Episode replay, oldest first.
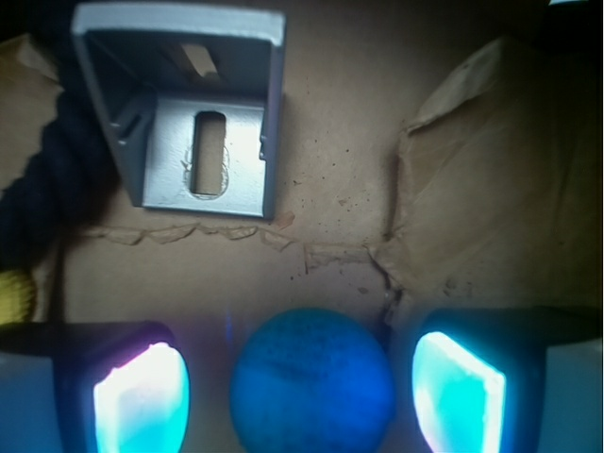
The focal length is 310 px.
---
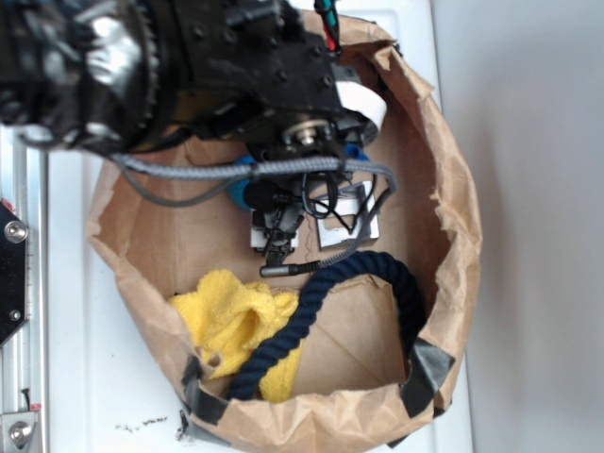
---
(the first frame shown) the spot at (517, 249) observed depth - 9.5 centimetres
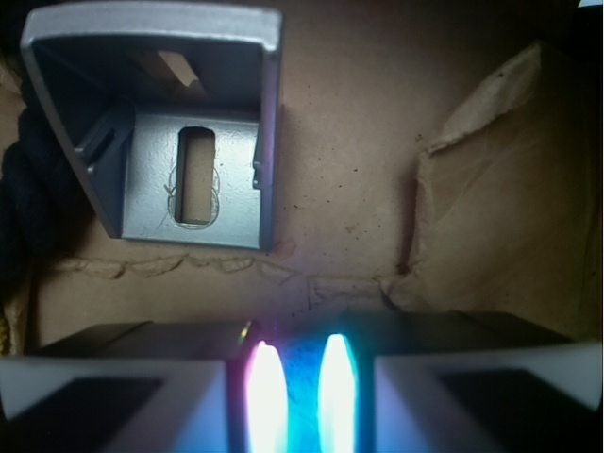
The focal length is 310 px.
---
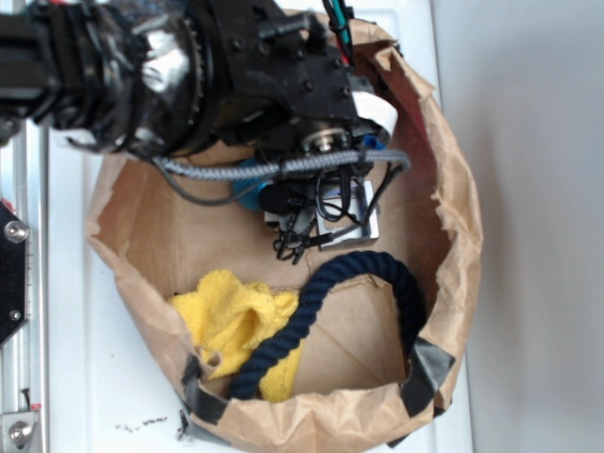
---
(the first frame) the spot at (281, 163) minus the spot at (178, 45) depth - 3.3 centimetres
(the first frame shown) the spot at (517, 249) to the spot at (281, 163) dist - 8.0 centimetres
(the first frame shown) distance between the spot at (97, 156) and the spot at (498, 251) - 12.8 centimetres
